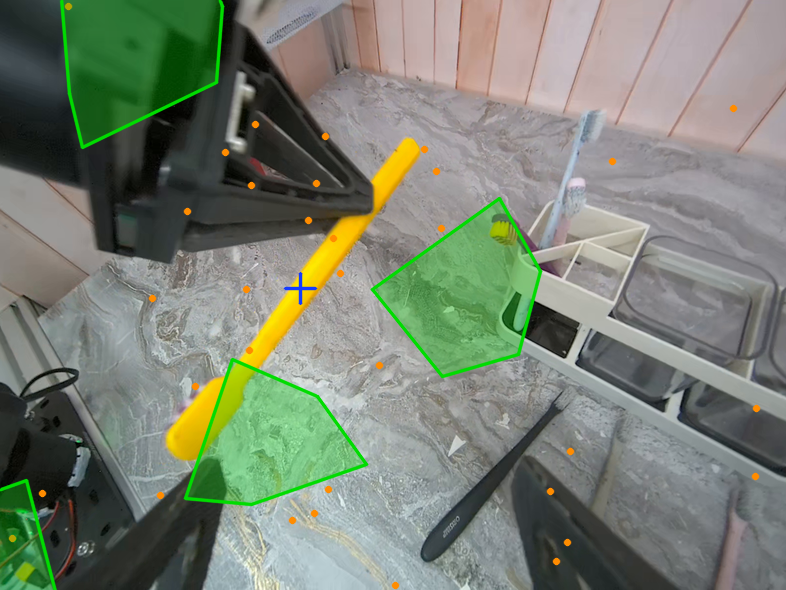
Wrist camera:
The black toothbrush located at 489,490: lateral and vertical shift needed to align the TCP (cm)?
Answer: Roughly 9.8cm right and 17.7cm down.
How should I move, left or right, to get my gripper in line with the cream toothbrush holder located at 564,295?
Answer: Should be right.
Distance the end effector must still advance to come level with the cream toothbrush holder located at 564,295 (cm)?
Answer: Estimated 16.6cm.
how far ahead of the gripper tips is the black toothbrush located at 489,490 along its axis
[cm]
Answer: Estimated 11.6cm.
